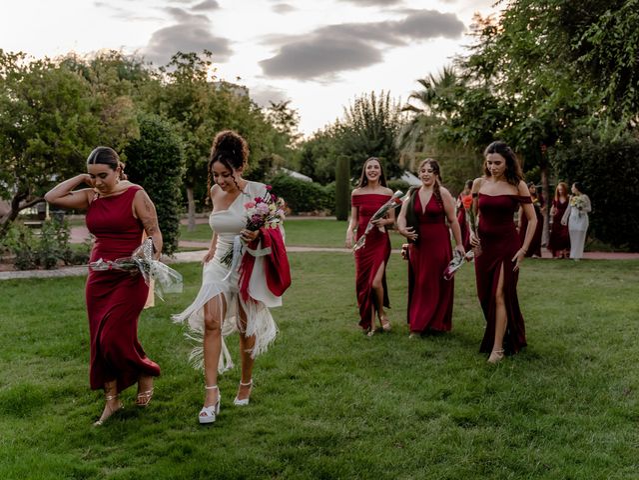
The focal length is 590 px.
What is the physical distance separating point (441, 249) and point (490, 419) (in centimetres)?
314

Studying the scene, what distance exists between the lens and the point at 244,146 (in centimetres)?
487

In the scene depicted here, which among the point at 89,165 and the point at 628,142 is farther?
the point at 628,142

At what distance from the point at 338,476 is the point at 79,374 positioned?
3311 millimetres

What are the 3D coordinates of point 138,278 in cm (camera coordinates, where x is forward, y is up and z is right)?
(473, -31, -144)

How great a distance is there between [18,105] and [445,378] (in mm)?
11351

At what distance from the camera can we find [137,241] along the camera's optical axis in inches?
188

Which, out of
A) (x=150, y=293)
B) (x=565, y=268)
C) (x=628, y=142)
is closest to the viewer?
(x=150, y=293)

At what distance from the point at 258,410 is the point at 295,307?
4.56 metres

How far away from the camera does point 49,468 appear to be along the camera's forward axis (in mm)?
3836

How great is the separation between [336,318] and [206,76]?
23249mm

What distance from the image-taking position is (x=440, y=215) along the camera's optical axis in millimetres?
7480

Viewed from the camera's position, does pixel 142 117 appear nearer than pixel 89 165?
No

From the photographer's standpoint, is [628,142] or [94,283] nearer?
[94,283]

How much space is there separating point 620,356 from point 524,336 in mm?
972

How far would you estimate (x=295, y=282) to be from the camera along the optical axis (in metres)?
12.3

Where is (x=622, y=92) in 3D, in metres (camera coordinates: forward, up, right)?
(12.37, 3.07, 6.32)

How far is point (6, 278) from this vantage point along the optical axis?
1190 cm

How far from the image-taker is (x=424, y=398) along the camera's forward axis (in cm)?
511

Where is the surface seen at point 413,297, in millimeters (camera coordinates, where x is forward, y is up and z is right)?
(7590, -734, 1207)

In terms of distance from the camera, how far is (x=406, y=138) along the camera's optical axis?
48750 mm

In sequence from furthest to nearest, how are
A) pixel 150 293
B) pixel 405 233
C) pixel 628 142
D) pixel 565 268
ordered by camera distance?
pixel 628 142, pixel 565 268, pixel 405 233, pixel 150 293

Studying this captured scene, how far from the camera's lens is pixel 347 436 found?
4.34 metres
